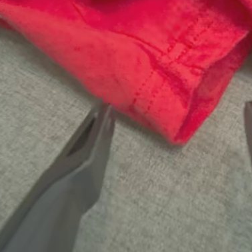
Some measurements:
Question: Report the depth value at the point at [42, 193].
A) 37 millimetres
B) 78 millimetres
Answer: B)

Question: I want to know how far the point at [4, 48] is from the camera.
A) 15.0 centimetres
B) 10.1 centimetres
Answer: A)

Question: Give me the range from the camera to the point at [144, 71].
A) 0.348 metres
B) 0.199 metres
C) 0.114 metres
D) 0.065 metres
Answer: C)

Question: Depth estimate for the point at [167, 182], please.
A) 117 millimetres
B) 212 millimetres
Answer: A)

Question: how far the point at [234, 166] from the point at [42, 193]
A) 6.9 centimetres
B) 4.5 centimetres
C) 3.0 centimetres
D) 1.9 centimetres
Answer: A)

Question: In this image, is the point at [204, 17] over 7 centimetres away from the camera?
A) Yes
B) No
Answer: A)

